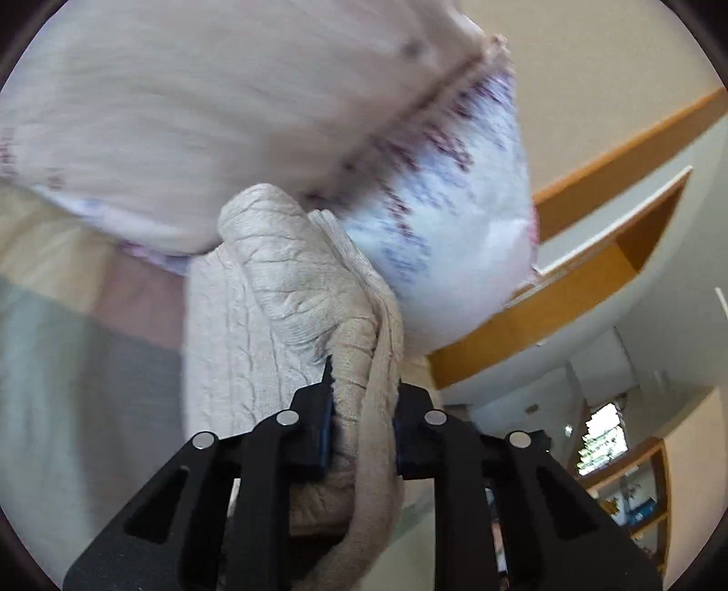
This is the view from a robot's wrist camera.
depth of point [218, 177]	13.4 centimetres
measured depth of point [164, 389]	14.5 centimetres
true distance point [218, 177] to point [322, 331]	10.6 centimetres
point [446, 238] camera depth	29.7 centimetres
